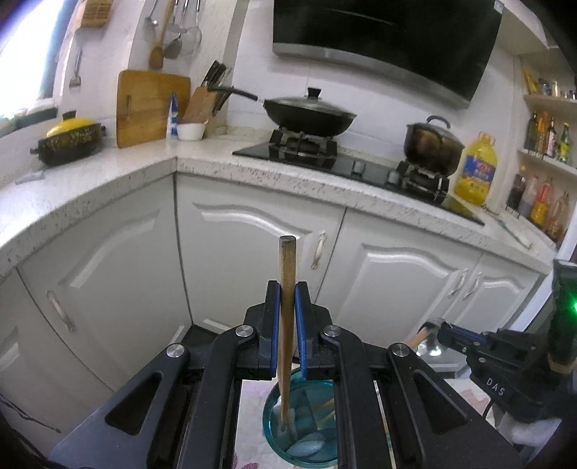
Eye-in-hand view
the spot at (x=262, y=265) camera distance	24 inches.
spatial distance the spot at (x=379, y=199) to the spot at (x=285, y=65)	32 inches.
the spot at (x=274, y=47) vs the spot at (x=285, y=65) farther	The spot at (x=285, y=65).
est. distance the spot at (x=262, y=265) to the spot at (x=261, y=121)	28 inches.
